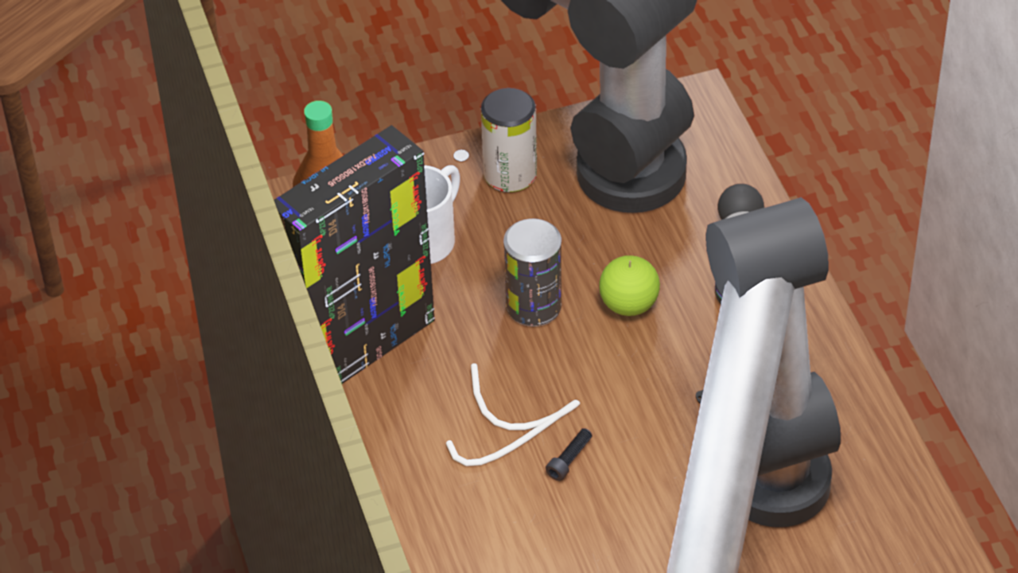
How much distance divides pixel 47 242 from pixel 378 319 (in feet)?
3.50

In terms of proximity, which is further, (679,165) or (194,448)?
(194,448)

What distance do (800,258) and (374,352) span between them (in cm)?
58.5

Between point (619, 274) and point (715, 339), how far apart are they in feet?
1.18

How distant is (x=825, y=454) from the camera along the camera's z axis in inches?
112.01

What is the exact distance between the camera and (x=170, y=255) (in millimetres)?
4074

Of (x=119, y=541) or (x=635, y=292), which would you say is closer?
(x=635, y=292)

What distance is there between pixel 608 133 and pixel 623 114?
0.097 ft

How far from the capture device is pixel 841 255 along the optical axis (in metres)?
4.04

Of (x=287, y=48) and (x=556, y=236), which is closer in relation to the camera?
(x=556, y=236)

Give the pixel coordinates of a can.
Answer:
(533, 272)

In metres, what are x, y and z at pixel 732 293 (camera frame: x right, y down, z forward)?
(0.230, 0.007, 2.709)

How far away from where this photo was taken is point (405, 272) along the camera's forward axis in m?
3.00

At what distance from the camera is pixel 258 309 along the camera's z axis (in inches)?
103.24

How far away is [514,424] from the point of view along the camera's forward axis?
2991mm

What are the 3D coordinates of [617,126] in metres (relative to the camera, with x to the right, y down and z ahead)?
(0.128, -0.190, 3.116)

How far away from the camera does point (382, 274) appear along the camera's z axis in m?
2.97

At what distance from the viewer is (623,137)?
3.12 meters
